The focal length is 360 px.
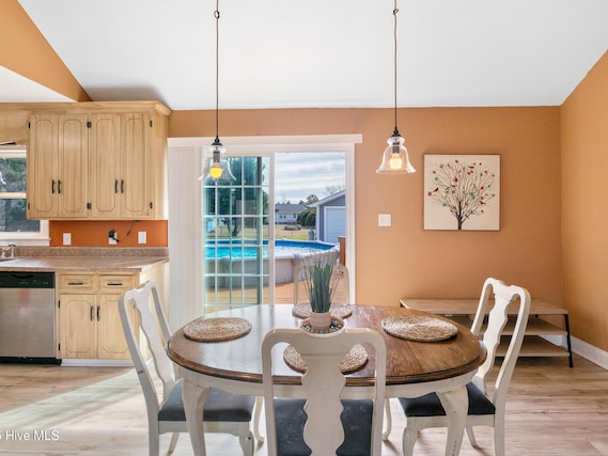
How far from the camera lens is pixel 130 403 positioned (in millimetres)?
2455

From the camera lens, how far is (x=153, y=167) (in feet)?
10.8

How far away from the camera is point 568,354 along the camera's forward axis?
292 centimetres

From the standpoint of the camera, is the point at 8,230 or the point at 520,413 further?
the point at 8,230

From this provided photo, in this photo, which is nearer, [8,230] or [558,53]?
[558,53]

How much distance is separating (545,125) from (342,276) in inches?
101

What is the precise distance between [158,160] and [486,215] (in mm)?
3150

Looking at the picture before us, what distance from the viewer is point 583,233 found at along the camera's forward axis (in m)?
3.17

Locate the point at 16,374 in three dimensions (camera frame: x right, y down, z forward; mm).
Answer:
(-2294, 1169, 2873)

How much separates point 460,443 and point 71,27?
3.72 meters

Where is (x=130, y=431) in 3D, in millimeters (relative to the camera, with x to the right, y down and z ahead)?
(-1021, 1205, 2123)

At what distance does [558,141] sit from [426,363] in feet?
10.5

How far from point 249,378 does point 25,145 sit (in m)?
3.61

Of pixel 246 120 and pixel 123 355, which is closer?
pixel 123 355

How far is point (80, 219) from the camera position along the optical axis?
332cm

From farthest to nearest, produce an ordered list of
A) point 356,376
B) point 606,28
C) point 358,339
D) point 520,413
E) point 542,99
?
point 542,99, point 606,28, point 520,413, point 356,376, point 358,339

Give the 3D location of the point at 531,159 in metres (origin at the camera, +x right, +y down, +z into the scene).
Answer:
(2.18, -0.65, 3.44)

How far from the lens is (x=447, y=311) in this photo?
119 inches

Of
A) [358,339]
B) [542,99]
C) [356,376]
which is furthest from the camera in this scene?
[542,99]

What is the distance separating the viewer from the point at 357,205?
3476 mm

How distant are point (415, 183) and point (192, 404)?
9.17ft

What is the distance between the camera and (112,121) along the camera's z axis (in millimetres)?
3269

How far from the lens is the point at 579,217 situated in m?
3.21
